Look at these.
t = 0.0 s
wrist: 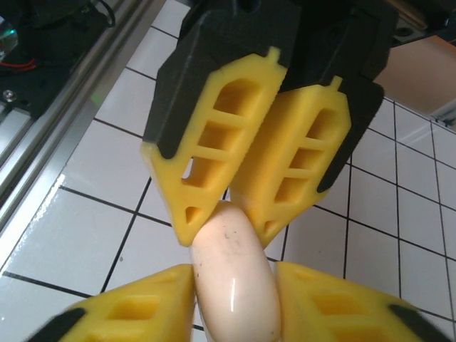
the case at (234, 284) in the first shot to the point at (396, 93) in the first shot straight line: 0.746 m.
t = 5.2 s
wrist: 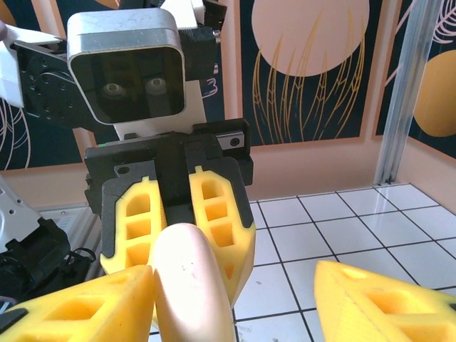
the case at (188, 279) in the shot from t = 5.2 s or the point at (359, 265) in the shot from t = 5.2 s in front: The case at (188, 279) in the shot from t = 5.2 s.
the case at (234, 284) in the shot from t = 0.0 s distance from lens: 0.074 m.
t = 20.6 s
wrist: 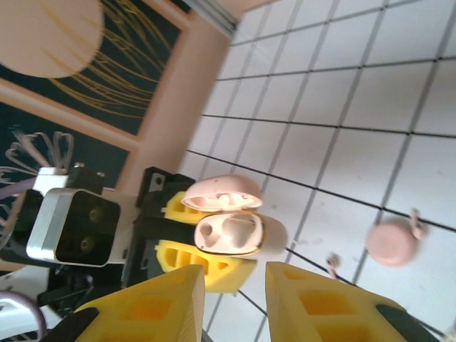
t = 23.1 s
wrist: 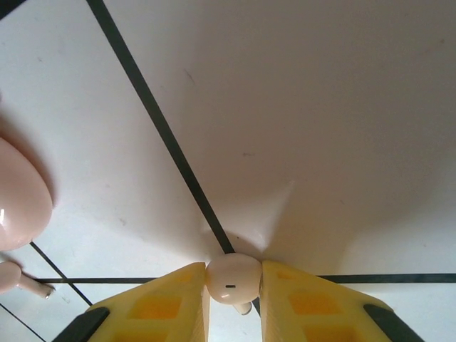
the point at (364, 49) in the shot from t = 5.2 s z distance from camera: 0.635 m.
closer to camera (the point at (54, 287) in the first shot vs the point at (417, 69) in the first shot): The point at (54, 287) in the first shot.
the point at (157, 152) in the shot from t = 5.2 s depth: 0.155 m.
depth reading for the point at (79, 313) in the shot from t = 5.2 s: 0.072 m.
